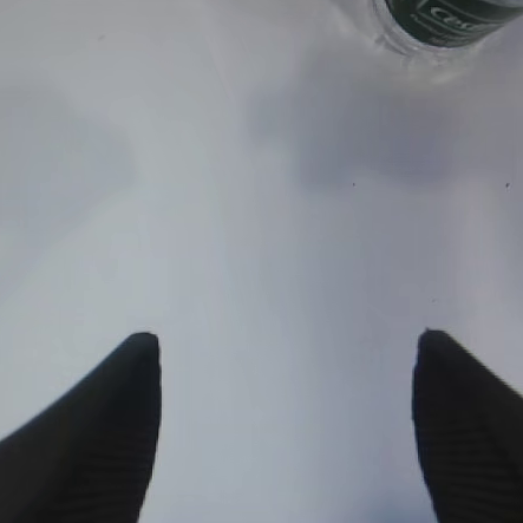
Query: Along the tool's up/down axis, how far is the bottle at pixel 436,4 from the gripper's pointing line?
Result: 70 mm up
Query: Lateral shift needed to align the end effector with the bottle at pixel 436,4?
Result: 55 mm right
